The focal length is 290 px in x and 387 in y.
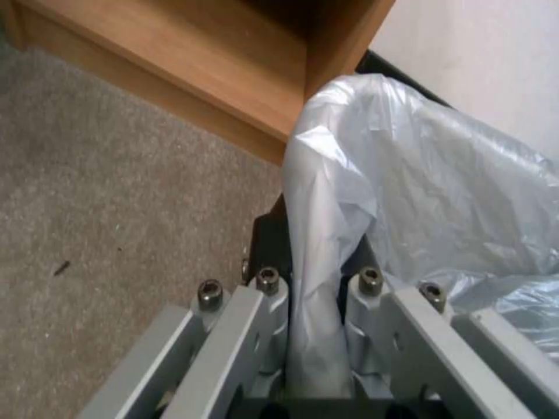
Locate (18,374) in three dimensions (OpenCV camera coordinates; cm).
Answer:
(-25.5, 12.2, 27.7)

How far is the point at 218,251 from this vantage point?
0.403 m

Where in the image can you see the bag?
(407,185)

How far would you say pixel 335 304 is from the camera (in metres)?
0.104

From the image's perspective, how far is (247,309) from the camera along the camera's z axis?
0.270 ft

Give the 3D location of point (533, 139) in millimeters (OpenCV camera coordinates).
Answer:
(621, -126, 690)

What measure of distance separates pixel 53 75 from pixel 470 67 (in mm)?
769

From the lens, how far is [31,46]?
38.6cm

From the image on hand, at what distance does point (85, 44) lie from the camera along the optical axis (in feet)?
1.225

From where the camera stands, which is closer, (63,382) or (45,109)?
(63,382)

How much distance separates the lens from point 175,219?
39.8 centimetres

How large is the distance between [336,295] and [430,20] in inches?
24.99

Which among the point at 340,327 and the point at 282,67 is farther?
the point at 282,67

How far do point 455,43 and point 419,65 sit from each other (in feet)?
0.237

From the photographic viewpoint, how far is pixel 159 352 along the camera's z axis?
7.1cm

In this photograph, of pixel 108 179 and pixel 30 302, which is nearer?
pixel 30 302

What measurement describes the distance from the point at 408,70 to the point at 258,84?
40.8cm

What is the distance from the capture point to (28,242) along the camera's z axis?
1.046 ft
